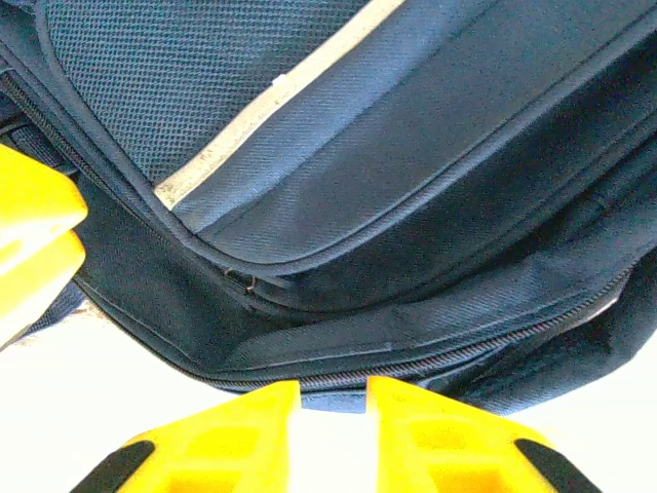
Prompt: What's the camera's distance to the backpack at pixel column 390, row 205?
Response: Approximately 12.1 centimetres.

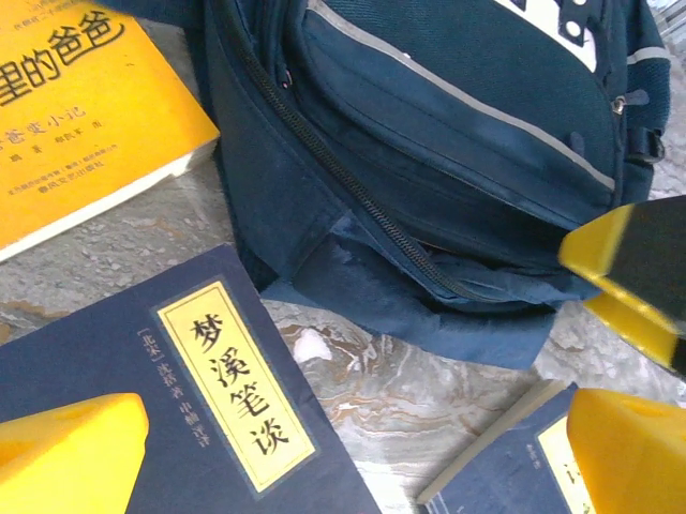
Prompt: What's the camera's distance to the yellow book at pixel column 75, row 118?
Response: Approximately 18.4 centimetres.

